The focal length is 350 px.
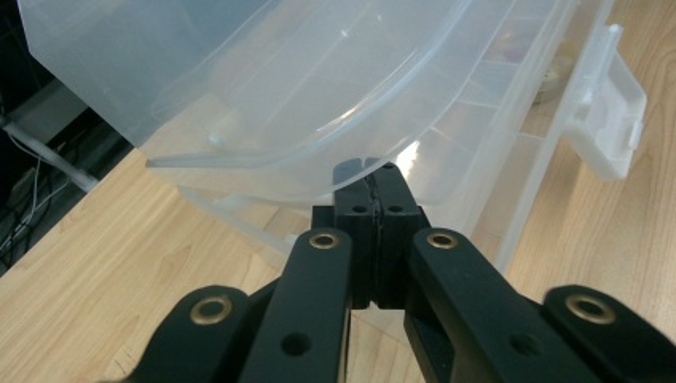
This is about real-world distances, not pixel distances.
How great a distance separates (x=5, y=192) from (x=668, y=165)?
2.216 metres

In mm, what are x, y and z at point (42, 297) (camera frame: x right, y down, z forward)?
(-273, 98, 317)

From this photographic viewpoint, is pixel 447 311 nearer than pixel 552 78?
Yes

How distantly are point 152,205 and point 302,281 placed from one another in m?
0.338

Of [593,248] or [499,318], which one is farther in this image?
[593,248]

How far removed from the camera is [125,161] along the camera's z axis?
405 mm

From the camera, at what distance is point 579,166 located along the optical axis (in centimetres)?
25.0

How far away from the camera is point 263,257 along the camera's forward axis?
277mm

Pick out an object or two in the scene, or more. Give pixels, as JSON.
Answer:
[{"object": "lid", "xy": [263, 88]}]

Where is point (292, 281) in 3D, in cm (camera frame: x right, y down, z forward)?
(-0.8, 1.7, 6.4)

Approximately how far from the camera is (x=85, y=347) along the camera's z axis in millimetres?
274

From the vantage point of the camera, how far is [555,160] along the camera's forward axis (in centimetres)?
25.9

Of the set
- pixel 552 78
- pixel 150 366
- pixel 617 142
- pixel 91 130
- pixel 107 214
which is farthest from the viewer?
pixel 91 130

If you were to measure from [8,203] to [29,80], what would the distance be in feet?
1.900

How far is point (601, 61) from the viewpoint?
17.3cm

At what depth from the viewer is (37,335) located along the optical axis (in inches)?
11.54

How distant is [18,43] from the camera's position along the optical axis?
1382 mm

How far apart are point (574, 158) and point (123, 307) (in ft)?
1.234
